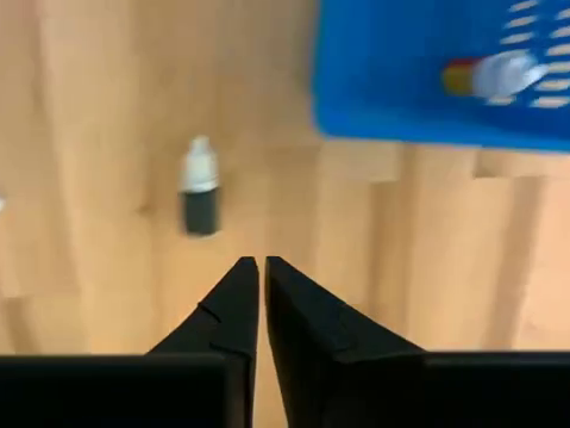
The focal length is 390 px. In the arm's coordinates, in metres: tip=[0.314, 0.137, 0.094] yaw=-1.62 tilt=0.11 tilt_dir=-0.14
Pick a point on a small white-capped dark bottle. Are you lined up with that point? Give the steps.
Small white-capped dark bottle: pixel (200, 200)
Spot straight below the gripper: (250, 197)
Gap right in the image: about -0.025 m
Gap up in the image: about 0.002 m
Image right, in the arm's axes = (cos(yaw), sin(yaw)) = (cos(-1.62), sin(-1.62)) = (-0.049, -0.999)
Image up, in the arm's axes = (-sin(yaw), cos(yaw)) = (0.999, -0.049)
Move = gap right * image right + gap up * image up = -0.025 * (-0.049, -0.999) + 0.002 * (0.999, -0.049) = (0.003, 0.025) m
Goal = tip + move = (0.314, 0.137) + (0.003, 0.025) = (0.317, 0.162) m
Length of the move = sqrt(0.003^2 + 0.025^2) = 0.025 m
Lined up (within 0.02 m)? 0.025 >= 0.02, so no
